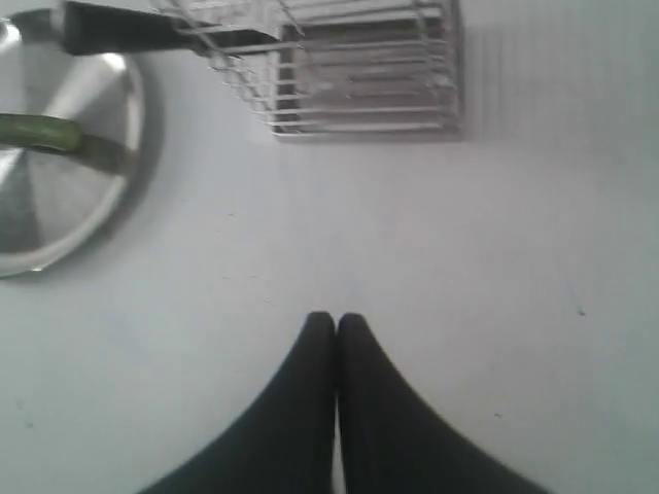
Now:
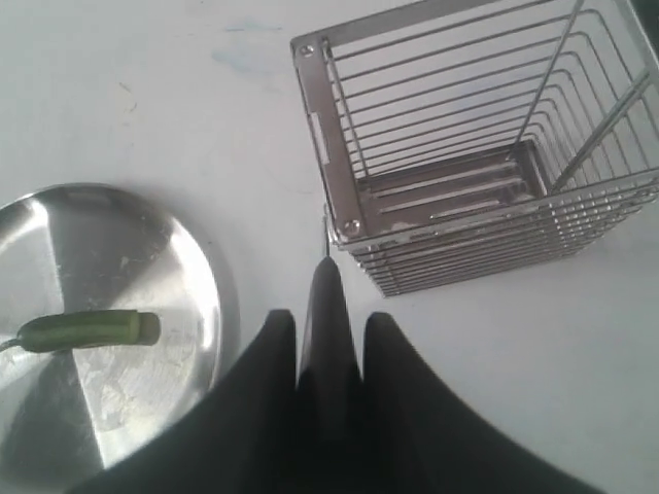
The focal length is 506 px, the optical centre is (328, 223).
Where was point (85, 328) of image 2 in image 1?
[35, 130]
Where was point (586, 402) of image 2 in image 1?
[436, 283]
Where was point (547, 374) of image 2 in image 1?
[410, 251]
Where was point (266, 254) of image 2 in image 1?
[200, 102]
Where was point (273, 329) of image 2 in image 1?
on the gripper
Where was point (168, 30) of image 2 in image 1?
out of view
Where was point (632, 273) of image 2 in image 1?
[524, 177]
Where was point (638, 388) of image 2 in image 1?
[490, 281]
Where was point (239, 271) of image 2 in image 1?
[173, 112]
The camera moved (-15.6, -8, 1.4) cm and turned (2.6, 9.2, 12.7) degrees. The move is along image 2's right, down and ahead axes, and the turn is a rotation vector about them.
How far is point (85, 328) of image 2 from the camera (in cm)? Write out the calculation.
In image 1: (35, 130)
Lens distortion: small
With the camera's turn undone = (35, 130) rotated by (-2.6, -9.2, -12.7) degrees = (-96, 228)
Shift in x = -96 - 85 = -181 px
Pixels from centre = -96 - 328 = -424 px
Depth = (focal length · move right - pixels from centre · move ahead) / shift = (506 · (-15.6) - (-424) · 1.4) / (-181) = (-7893.6 - (-593.6)) / (-181) = -7300 / (-181) = 40.3 cm
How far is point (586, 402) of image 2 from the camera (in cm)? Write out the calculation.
In image 1: (436, 283)
Lens distortion: small
With the camera's turn undone = (436, 283) rotated by (-2.6, -9.2, -12.7) degrees = (367, 289)
Shift in x = 367 - 586 = -219 px
Pixels from centre = 367 - 328 = 39 px
Depth = (focal length · move right - pixels from centre · move ahead) / shift = (506 · (-15.6) - 39 · 1.4) / (-219) = (-7893.6 - 54.6) / (-219) = -7948.2 / (-219) = 36.3 cm
